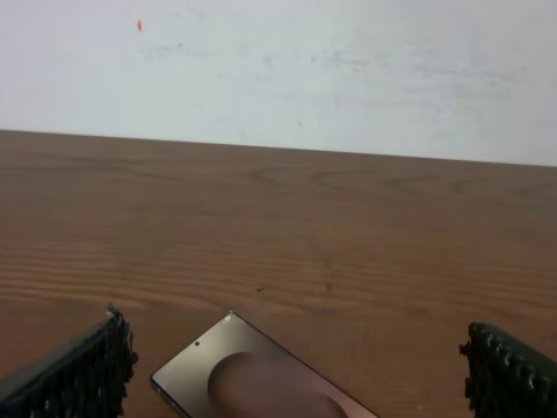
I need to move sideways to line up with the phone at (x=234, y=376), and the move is 5.0 cm to the left.
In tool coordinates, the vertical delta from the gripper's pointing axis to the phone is 14.3 cm down.
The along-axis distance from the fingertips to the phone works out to 10.9 cm.
